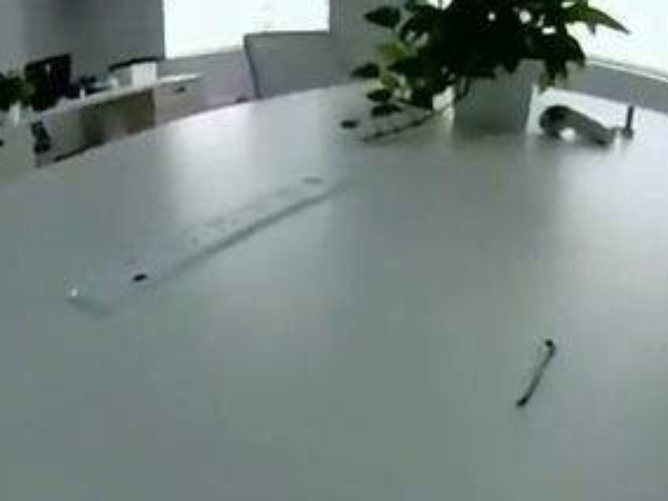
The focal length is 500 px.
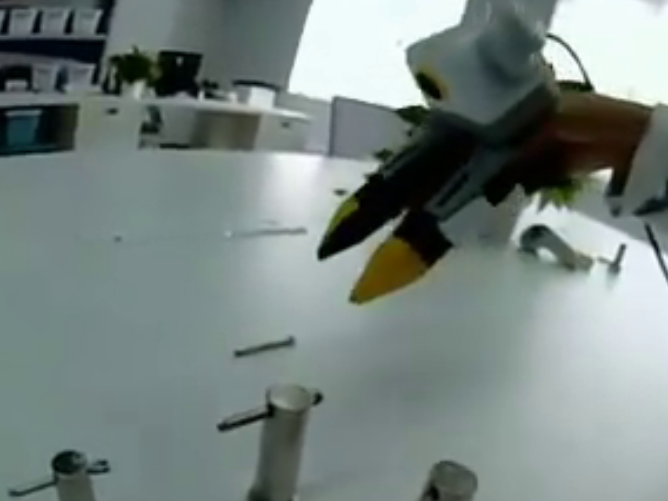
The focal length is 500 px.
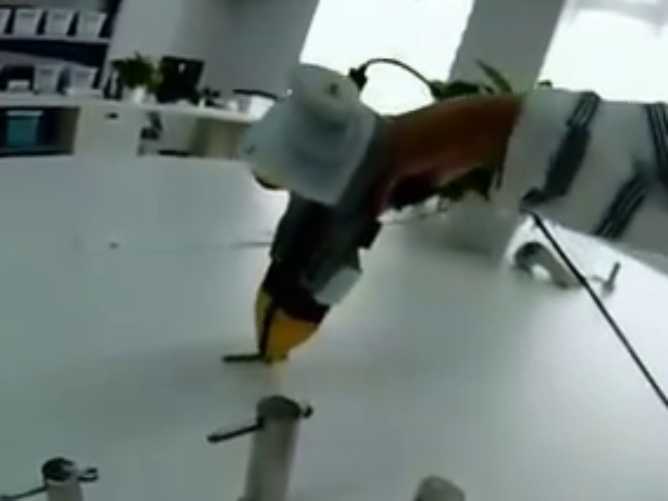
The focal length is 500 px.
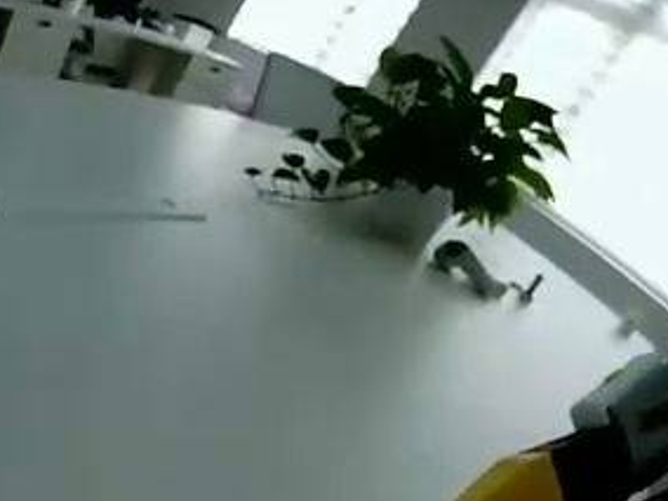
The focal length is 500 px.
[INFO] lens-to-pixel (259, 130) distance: 121.8 centimetres.
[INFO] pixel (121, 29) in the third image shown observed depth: 445.1 centimetres.
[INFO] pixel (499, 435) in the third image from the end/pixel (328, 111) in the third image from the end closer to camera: Pixel (499, 435) in the third image from the end.
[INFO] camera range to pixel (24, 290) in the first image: 33.6 centimetres.
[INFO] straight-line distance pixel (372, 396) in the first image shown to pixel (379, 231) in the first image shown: 18.8 centimetres.
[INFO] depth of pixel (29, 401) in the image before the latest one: 24.9 centimetres.
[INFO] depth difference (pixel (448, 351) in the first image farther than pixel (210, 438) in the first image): 4.7 centimetres.
